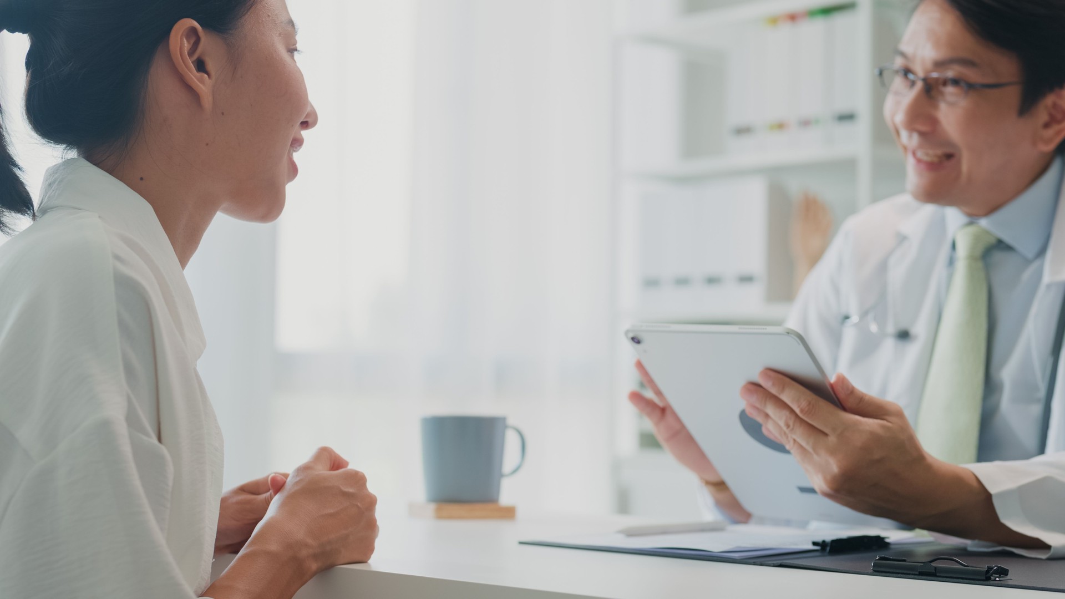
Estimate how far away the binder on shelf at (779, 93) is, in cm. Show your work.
Endpoints: (778, 24), (778, 148)
Real size ~ 31.7 cm
Size in the image = 148 - 24 = 124 px
Focal length ~ 960 px
Distance from the camera = focal length * real size / size in the image = 960 * 31.7 / 124 = 245.4 cm
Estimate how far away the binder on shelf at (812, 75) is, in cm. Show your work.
Endpoints: (810, 19), (809, 147)
Real size ~ 32.0 cm
Size in the image = sqrt((810 - 809)**2 + (147 - 19)**2) = 128 px
Distance from the camera = focal length * real size / size in the image = 960 * 32.0 / 128 = 240.0 cm
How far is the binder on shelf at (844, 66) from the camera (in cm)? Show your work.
Endpoints: (843, 7), (843, 145)
Real size ~ 33.6 cm
Size in the image = 145 - 7 = 138 px
Distance from the camera = focal length * real size / size in the image = 960 * 33.6 / 138 = 233.7 cm
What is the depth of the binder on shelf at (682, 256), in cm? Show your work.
Endpoints: (679, 186), (679, 310)
Real size ~ 33.1 cm
Size in the image = 310 - 186 = 124 px
Distance from the camera = focal length * real size / size in the image = 960 * 33.1 / 124 = 256.3 cm
